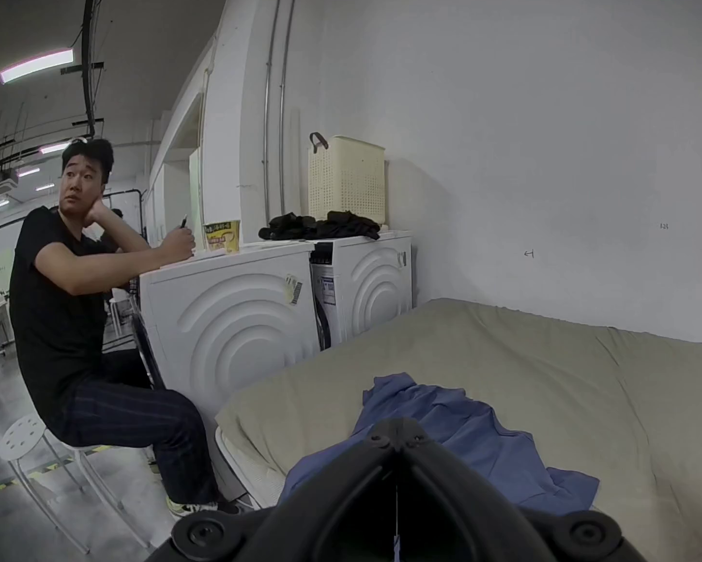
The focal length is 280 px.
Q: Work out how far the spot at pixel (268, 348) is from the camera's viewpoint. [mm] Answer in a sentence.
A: The distance between the lens and the spot at pixel (268, 348) is 841 mm.
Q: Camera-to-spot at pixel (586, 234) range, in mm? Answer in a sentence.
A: Relative to the camera, the spot at pixel (586, 234) sits at a depth of 875 mm.
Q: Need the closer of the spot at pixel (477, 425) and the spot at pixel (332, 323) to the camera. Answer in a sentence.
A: From the camera's viewpoint, the closer of the spot at pixel (477, 425) and the spot at pixel (332, 323) is the spot at pixel (477, 425).
